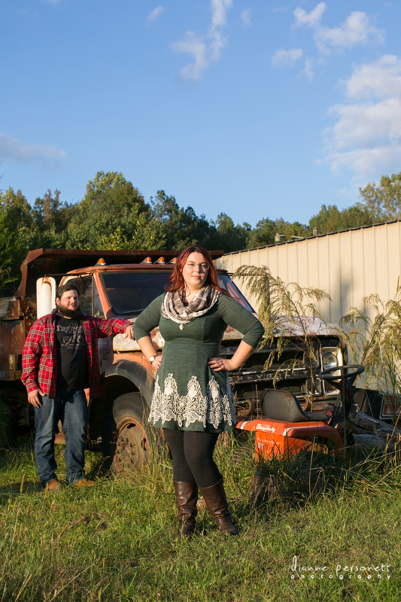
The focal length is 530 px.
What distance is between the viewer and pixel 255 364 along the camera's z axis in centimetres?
461

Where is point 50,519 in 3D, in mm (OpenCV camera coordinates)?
(-1023, 1491, 3598)

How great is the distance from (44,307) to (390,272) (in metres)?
7.18

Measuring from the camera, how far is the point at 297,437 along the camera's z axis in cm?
397

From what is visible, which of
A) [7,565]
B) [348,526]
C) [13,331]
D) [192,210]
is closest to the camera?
[7,565]

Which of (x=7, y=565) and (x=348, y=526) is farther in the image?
(x=348, y=526)

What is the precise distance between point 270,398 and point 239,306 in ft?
4.66

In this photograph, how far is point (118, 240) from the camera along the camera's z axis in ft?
53.0

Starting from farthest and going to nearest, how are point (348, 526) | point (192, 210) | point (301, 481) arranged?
point (192, 210) > point (301, 481) > point (348, 526)

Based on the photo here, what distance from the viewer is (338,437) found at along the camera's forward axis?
13.8 feet

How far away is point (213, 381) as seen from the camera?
10.4ft

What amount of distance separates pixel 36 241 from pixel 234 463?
76.5ft

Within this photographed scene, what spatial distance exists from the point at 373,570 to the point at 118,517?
174 cm

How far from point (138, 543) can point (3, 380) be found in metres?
4.02

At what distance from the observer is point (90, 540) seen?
3.21 m

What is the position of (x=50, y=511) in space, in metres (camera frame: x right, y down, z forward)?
(-1.10, 1.54, 3.85)

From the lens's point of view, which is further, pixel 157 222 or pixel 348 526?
pixel 157 222

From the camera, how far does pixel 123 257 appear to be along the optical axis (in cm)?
634

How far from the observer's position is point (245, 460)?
4074 millimetres

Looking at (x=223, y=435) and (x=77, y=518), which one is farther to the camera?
(x=223, y=435)

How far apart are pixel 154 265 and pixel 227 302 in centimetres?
259

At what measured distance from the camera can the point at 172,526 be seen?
3385mm

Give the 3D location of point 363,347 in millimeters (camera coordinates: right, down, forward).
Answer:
(1691, 484, 5449)
